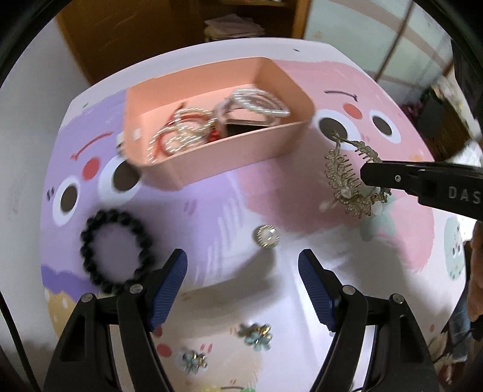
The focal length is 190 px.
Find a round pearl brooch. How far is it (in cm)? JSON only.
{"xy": [267, 237], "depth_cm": 15.3}
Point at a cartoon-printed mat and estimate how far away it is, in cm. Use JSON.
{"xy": [211, 205], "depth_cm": 16.2}
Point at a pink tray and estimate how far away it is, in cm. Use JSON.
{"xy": [229, 151], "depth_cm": 14.3}
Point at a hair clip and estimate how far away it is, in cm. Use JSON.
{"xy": [341, 172], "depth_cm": 12.1}
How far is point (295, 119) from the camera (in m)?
0.180
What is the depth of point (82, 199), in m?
0.162
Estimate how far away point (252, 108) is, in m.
0.160
